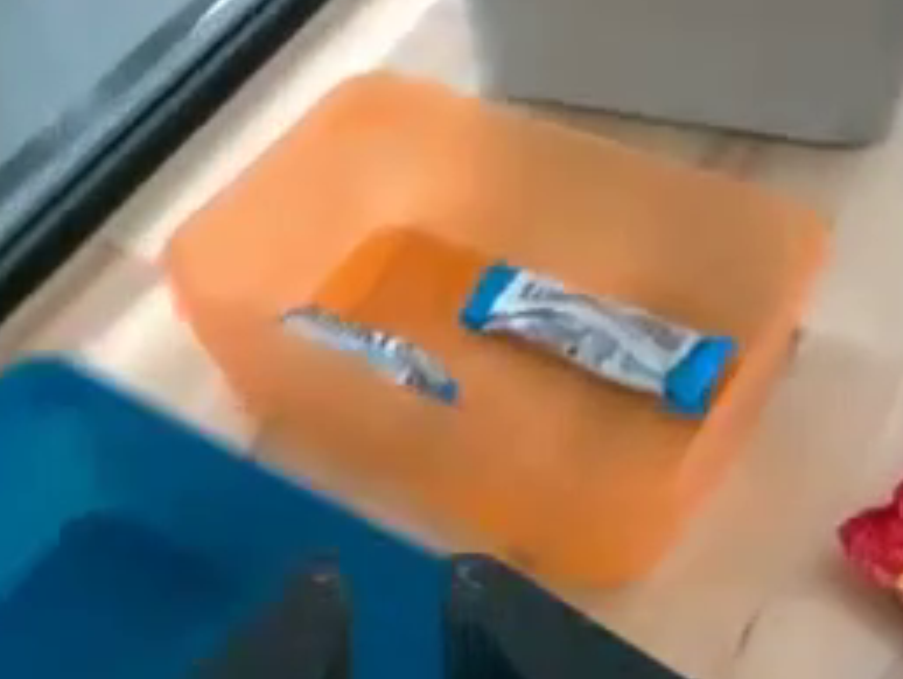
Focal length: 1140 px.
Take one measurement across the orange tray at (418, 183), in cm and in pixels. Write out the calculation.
Actual size ≈ 13.8 cm
Edge pixels: (389, 489), (558, 127)
Apparent size = √((558 − 389)² + (489 − 127)²) = 400 px
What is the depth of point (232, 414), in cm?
41.5
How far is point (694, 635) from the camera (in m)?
0.333
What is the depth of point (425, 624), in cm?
30.6
